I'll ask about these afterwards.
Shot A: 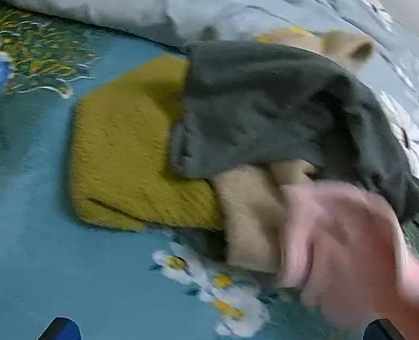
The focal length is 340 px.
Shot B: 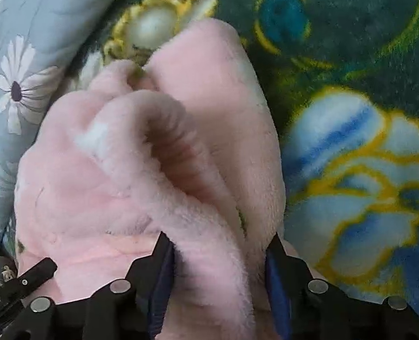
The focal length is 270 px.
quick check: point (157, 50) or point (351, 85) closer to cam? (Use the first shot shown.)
point (351, 85)
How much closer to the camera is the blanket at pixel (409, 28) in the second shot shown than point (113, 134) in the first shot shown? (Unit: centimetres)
29.2
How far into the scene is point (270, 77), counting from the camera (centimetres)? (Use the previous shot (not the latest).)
35.6
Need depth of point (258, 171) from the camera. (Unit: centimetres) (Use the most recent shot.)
11.2
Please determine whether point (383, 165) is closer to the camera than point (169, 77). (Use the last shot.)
yes
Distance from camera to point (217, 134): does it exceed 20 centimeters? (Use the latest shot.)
no
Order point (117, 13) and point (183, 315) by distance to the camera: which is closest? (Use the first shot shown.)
point (183, 315)
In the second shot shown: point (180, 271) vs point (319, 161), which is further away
point (319, 161)
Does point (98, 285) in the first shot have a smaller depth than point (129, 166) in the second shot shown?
no
